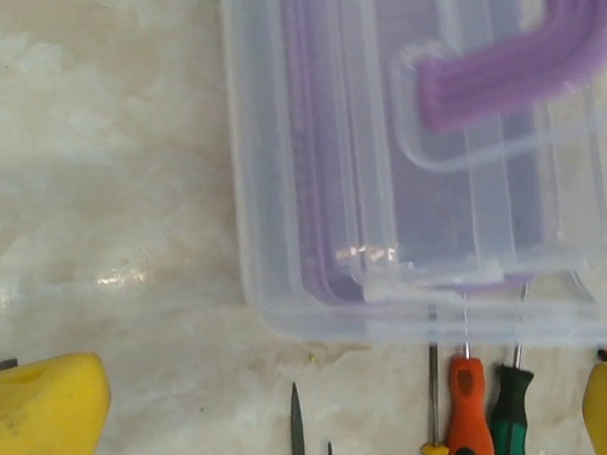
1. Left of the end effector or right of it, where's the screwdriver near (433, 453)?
right
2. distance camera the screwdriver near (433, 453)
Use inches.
12.2 inches
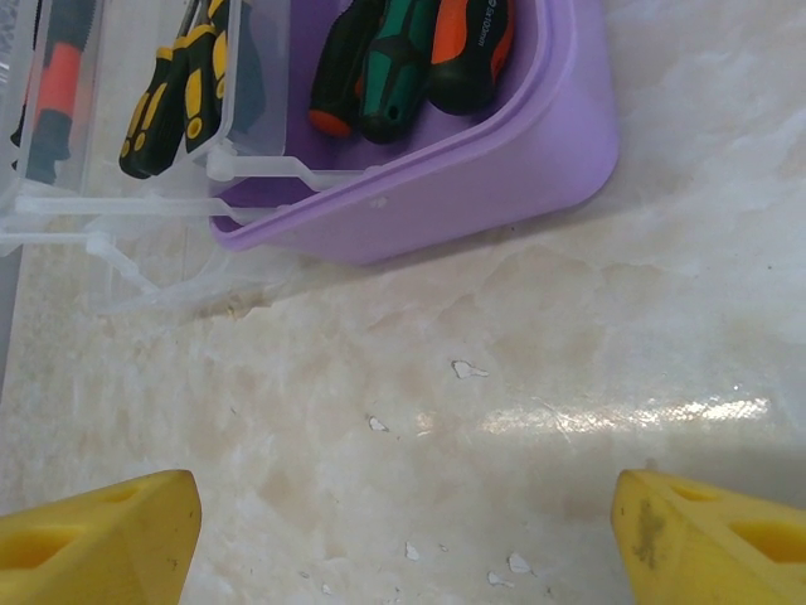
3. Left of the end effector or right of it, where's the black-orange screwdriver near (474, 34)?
right
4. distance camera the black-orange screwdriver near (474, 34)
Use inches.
7.2 inches
